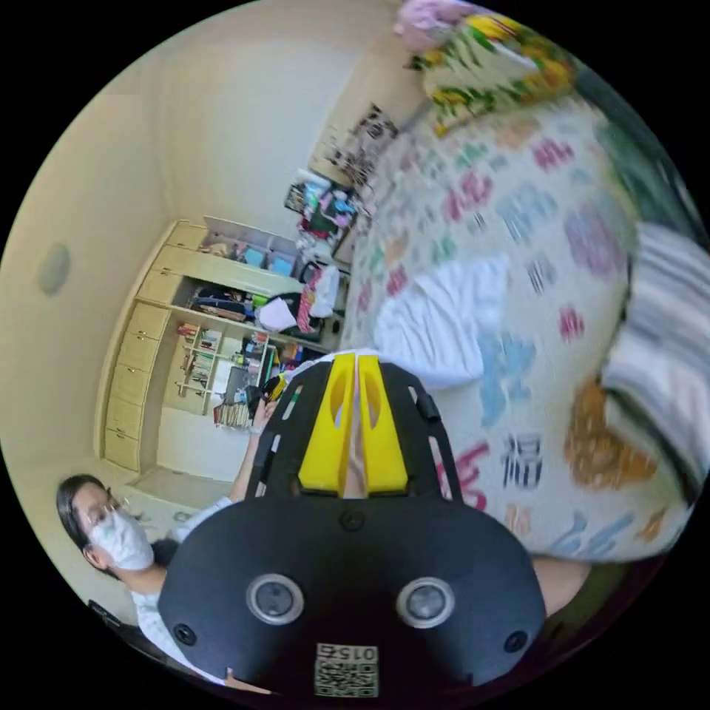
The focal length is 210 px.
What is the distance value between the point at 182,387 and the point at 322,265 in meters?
2.64

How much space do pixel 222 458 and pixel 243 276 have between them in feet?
8.98

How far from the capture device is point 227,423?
2231mm

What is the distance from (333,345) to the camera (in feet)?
9.61

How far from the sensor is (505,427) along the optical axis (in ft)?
1.02

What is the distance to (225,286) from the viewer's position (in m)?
2.52

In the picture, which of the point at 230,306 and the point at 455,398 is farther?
the point at 230,306

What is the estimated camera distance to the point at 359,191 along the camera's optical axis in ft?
4.80

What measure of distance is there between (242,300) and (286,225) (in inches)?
49.09

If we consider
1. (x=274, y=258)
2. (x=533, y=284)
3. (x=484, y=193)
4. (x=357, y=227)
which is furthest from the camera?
(x=274, y=258)

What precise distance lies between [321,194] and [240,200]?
4.022 feet

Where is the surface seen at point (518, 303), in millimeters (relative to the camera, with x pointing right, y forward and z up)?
(335, 330, 110)

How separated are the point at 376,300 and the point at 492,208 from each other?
0.62 metres

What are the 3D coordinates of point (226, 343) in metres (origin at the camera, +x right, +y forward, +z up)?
(-1.940, 2.853, 0.227)

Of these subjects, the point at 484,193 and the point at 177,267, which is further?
the point at 177,267

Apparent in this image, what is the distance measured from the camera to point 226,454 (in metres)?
2.63

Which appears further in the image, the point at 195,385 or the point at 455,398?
the point at 195,385

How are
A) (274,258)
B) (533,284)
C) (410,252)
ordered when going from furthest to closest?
(274,258)
(410,252)
(533,284)

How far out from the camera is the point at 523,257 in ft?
1.05

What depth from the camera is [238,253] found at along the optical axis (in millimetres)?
2714

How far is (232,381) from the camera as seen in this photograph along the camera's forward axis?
2680mm

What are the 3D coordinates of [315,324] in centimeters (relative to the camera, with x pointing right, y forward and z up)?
(-34.0, 187.1, 31.2)

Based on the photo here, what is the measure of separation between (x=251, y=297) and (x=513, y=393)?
3.17 m
